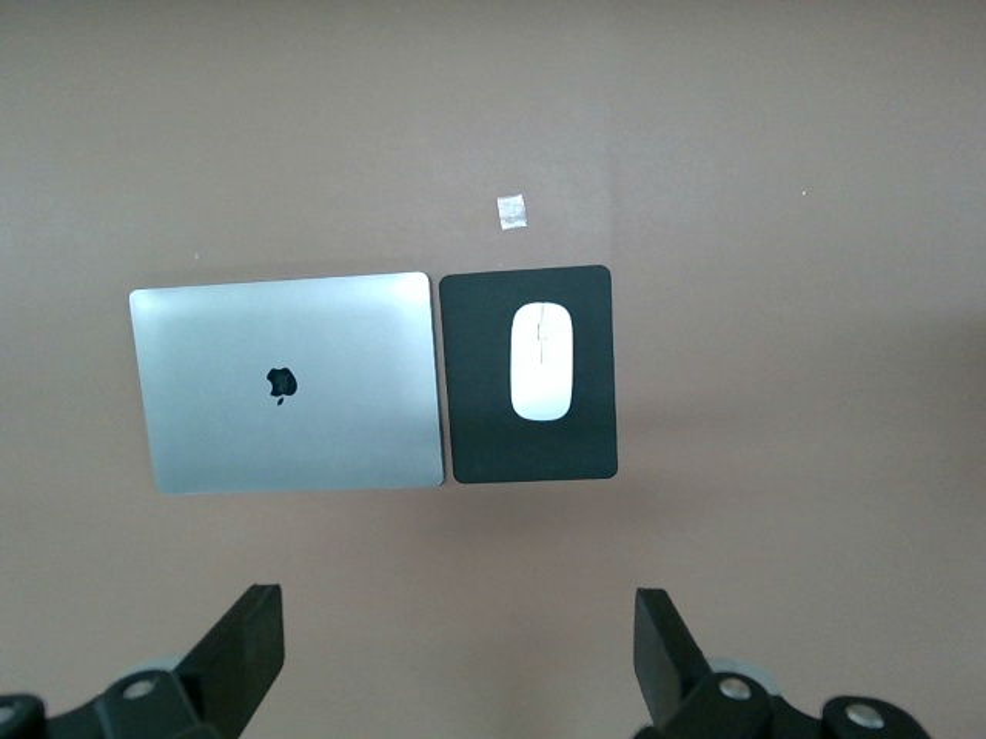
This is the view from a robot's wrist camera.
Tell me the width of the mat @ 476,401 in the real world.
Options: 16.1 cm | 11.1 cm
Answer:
16.1 cm
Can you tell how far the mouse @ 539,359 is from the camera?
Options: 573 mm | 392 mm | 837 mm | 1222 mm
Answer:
573 mm
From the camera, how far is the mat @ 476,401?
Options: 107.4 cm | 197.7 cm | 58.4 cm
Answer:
58.4 cm
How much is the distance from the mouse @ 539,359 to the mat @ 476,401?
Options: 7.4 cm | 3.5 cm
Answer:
7.4 cm
